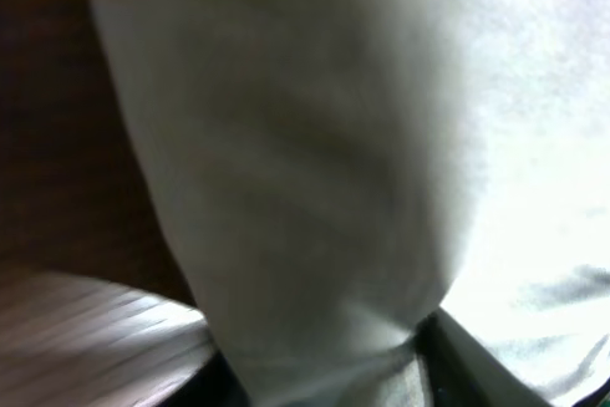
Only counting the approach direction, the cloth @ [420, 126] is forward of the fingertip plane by 2.1 centimetres.
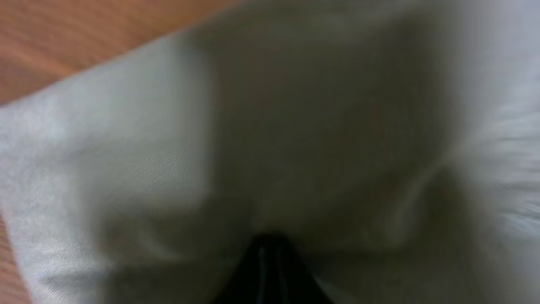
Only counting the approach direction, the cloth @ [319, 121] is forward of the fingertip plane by 2.2 centimetres.
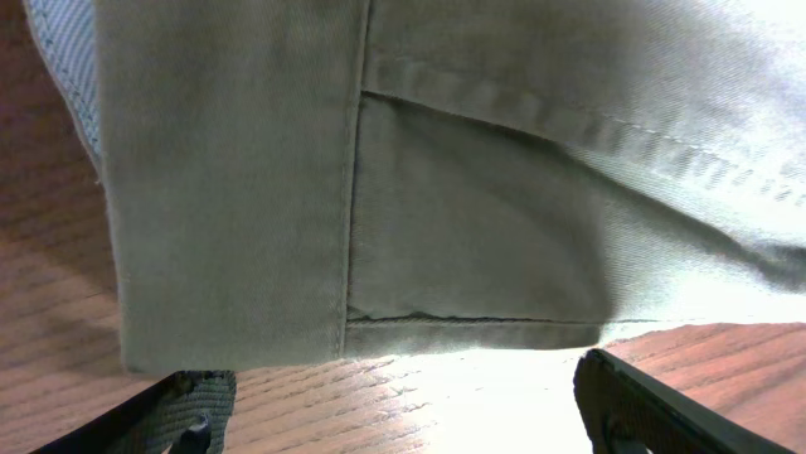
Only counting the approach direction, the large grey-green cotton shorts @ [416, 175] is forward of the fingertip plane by 0.8 centimetres.
